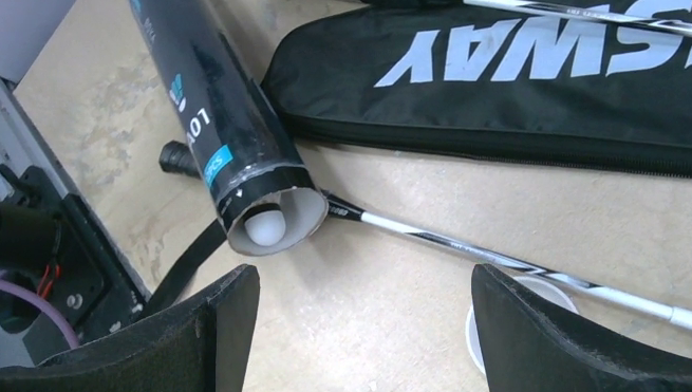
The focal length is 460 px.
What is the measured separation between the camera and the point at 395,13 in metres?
0.361

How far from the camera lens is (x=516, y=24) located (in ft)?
1.042

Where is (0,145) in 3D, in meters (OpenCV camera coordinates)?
(-0.414, -0.060, 0.572)

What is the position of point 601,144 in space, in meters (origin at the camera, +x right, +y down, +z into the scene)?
(0.154, -0.031, 0.270)

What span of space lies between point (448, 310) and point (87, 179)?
40.0cm

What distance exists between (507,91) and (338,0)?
0.562 feet

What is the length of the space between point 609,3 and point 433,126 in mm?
135

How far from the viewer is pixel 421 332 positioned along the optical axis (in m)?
0.296

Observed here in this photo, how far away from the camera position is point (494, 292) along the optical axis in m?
0.120

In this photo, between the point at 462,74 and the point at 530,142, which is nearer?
the point at 530,142

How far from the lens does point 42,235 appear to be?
0.443 metres

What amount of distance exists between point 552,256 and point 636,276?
0.153ft

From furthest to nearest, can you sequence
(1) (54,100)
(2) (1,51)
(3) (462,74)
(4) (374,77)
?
(2) (1,51) > (1) (54,100) > (4) (374,77) > (3) (462,74)

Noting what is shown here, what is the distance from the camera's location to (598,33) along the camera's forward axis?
0.291m

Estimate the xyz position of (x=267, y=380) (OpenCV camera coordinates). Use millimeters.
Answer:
(-58, 138, 336)

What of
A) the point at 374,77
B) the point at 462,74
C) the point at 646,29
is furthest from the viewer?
the point at 374,77

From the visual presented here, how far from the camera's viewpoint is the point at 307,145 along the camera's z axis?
375 millimetres

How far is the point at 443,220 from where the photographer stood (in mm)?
309

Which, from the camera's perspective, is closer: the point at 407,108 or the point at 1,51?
the point at 407,108

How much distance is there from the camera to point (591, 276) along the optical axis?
0.260 metres

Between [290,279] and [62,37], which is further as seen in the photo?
[62,37]

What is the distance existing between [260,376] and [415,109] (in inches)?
8.94

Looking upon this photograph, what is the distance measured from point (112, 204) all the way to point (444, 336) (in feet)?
1.148
